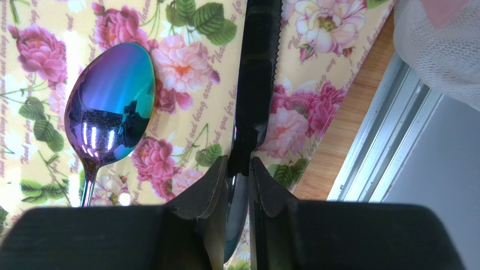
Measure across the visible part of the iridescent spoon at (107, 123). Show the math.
Real size ≈ 4.1 cm
Edge pixels: (67, 104), (140, 139)
Size in pixels = √((140 − 67)² + (139 − 104)²) = 81 px
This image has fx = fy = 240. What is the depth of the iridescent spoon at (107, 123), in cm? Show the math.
Depth = focal length × real size / size in pixels = 240 × 4.1 / 81 = 12.1 cm
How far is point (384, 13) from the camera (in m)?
0.111
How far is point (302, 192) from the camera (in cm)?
16.2
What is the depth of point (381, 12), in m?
0.113
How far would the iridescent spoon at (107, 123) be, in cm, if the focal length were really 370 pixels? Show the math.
Depth = focal length × real size / size in pixels = 370 × 4.1 / 81 = 18.7 cm
